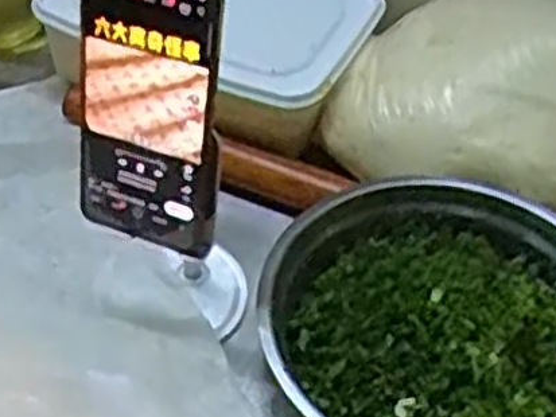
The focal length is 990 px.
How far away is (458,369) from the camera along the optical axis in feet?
1.850

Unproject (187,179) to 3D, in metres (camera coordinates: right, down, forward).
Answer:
(-0.048, -0.016, 0.533)

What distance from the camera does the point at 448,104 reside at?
64.8 cm

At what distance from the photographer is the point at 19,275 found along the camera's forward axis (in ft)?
2.063

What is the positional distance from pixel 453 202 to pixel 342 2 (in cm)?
18.4

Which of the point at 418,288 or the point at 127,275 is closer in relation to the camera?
the point at 418,288

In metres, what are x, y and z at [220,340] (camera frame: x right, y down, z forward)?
(-0.035, 0.081, 0.608)

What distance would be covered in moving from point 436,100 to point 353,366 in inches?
7.27

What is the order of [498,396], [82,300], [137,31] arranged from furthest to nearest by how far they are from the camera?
[82,300] > [498,396] > [137,31]

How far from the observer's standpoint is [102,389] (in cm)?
53.4

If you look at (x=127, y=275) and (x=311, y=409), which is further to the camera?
(x=127, y=275)

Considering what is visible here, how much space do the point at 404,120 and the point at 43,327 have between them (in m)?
0.264

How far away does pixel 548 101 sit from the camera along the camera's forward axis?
63.3cm

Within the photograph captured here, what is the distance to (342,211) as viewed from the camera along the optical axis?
0.621 metres

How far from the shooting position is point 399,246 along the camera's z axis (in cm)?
61.8

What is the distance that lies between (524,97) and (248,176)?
182 mm

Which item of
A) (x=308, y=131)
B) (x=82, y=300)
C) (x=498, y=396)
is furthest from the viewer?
(x=308, y=131)

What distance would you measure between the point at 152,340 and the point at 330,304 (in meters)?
0.109

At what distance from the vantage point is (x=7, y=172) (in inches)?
27.39

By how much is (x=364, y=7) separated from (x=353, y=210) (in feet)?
0.582

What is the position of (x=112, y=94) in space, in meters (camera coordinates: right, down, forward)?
(-0.087, -0.060, 0.520)

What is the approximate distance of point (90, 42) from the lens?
50.9 cm
